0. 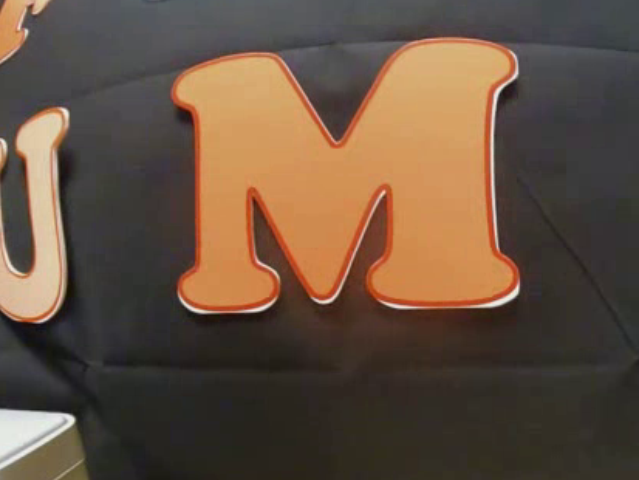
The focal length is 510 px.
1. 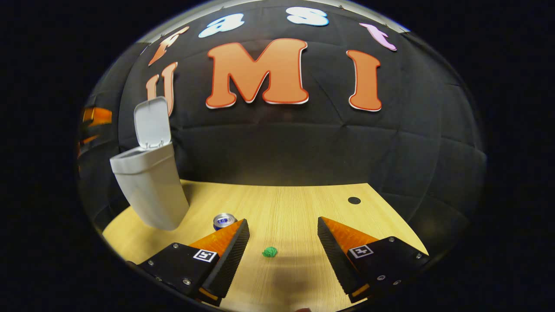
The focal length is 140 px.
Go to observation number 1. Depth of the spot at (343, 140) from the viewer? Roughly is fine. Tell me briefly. 47 cm.
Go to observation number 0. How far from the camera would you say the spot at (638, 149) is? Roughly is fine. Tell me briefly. 42 cm.
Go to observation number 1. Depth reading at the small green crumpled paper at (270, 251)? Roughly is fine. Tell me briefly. Somewhere near 26 cm.
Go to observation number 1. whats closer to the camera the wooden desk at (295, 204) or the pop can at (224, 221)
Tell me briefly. Looks like the pop can.
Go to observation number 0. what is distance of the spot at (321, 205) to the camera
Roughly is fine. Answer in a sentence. Its depth is about 48 cm.
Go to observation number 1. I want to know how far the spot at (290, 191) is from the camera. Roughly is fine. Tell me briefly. Roughly 55 cm.
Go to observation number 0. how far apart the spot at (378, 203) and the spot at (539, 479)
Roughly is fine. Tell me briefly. Roughly 39 cm.
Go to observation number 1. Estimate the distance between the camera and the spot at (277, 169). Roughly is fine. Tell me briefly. Around 55 cm.
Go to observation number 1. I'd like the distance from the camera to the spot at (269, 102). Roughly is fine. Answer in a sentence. It's roughly 42 cm from the lens.
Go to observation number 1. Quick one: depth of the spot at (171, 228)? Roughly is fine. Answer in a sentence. The camera is 29 cm from the spot at (171, 228).
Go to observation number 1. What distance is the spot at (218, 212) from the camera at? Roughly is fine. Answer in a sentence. It's 41 cm away.
